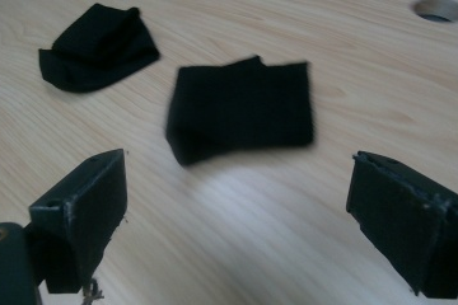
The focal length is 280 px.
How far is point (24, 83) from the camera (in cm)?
26.0
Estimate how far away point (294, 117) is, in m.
0.197
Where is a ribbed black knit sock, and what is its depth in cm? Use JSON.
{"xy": [103, 48], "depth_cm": 24.3}
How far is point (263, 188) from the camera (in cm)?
17.3
